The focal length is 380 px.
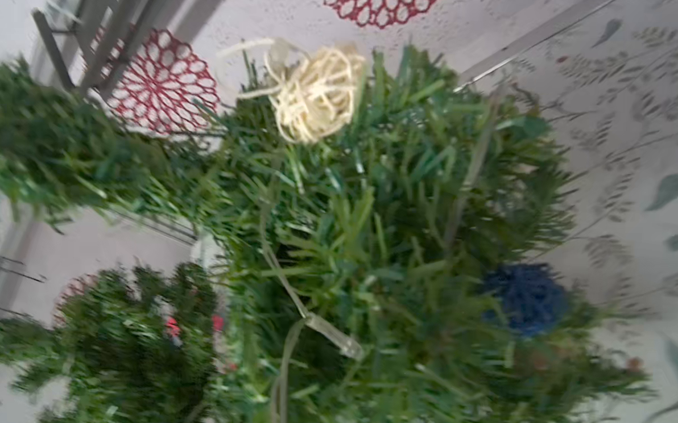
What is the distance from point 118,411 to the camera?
0.914ft

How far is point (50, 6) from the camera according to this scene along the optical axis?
432mm

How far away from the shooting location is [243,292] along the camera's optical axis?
15.4 cm

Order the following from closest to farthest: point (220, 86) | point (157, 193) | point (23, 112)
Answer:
point (23, 112) → point (157, 193) → point (220, 86)

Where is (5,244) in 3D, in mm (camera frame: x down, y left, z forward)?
(58, 651, 644)

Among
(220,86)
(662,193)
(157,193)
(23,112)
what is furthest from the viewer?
(220,86)

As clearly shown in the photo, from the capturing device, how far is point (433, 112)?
0.135m

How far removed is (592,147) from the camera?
1.263 feet

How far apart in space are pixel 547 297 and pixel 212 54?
1.695 feet

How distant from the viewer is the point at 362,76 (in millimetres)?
136

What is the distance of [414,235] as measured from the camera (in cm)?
13.3

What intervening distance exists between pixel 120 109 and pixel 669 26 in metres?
0.691

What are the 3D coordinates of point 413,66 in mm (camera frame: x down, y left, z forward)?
(-45, -24, 139)

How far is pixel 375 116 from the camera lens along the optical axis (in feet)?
0.450

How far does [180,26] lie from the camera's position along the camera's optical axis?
0.501m

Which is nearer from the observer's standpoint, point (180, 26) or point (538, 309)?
point (538, 309)

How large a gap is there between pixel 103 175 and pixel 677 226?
38.1 cm

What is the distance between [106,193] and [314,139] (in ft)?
0.242

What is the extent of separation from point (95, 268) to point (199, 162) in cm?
81.5

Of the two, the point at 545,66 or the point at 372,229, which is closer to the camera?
the point at 372,229

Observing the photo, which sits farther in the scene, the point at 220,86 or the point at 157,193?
the point at 220,86

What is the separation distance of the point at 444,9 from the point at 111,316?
489mm

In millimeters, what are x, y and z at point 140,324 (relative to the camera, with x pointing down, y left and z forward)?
(102, 191, 334)
